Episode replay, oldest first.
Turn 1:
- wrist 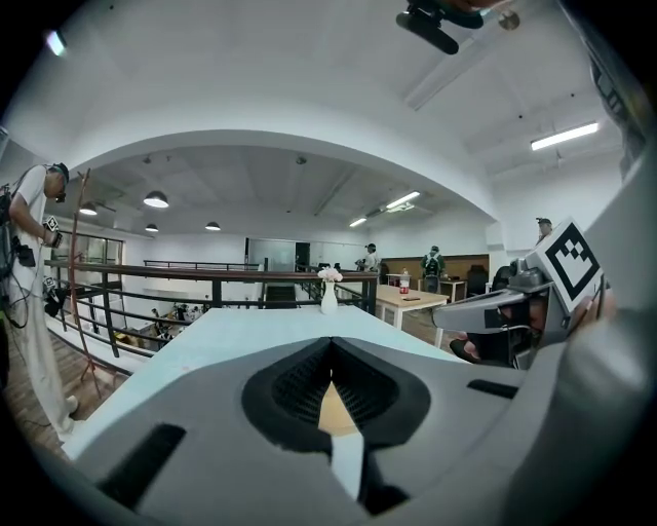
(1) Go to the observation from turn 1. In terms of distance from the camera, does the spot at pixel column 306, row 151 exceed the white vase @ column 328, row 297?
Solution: yes
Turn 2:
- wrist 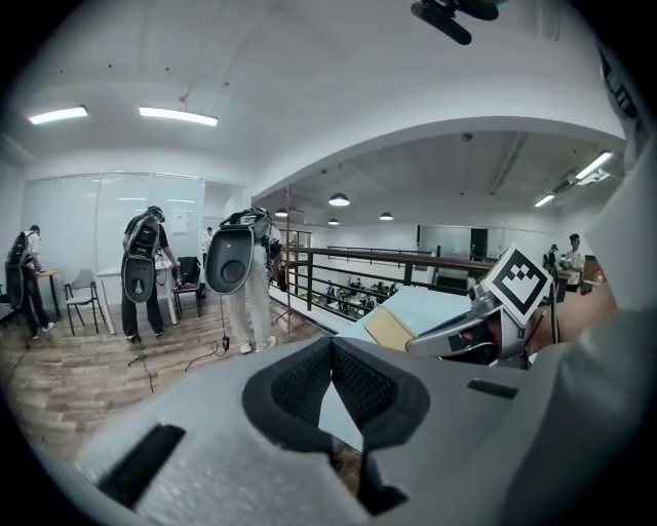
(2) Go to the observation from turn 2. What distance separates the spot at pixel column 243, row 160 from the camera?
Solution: Roughly 284.2cm.
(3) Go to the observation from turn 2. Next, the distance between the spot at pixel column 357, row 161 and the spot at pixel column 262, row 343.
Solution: They're about 466.3cm apart.
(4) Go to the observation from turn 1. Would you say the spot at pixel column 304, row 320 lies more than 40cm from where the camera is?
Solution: yes
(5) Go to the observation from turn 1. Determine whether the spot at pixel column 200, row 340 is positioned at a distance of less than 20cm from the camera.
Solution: no
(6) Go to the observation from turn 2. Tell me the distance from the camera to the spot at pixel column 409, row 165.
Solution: Roughly 364.5cm from the viewpoint.
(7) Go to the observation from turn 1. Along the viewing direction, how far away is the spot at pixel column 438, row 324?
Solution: Around 14.4cm.
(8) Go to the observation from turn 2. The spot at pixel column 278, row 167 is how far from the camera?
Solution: 248.4cm.
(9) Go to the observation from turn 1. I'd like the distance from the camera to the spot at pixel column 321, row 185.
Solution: Close to 436.7cm.
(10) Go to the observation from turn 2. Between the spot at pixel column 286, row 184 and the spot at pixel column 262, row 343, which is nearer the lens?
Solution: The spot at pixel column 262, row 343 is closer to the camera.
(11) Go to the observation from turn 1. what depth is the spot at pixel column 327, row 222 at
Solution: Close to 596.0cm.
